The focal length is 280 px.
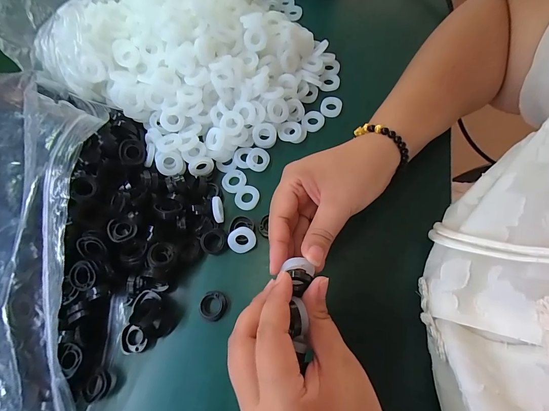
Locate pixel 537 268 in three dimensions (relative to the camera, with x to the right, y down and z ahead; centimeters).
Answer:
(17.4, 4.1, 18.7)

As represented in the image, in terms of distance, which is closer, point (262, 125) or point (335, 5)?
point (262, 125)

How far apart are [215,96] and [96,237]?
19.3cm

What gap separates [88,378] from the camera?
0.240m

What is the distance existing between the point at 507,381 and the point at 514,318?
42 mm

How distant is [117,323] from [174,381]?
75mm

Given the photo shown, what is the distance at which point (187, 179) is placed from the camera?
0.309 meters

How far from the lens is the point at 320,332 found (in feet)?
0.595

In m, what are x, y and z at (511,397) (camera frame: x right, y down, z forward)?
(0.153, 0.124, 0.181)

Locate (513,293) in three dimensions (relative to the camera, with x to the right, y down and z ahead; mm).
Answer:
(165, 60, 194)

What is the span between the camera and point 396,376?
0.799ft

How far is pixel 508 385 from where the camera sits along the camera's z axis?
186 millimetres

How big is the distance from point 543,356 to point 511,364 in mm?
19

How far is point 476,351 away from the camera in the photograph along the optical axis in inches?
7.91

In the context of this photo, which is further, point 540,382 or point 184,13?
point 184,13

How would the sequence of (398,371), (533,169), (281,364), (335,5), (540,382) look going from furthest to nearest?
(335,5) → (398,371) → (533,169) → (540,382) → (281,364)

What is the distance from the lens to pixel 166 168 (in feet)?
0.995

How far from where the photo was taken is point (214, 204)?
0.949 feet

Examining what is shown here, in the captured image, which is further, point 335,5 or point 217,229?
point 335,5

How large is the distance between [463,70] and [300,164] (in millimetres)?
182

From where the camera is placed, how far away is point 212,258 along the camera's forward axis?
282mm

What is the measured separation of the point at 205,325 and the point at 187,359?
0.102ft

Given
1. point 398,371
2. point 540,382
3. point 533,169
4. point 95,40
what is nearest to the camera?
point 540,382
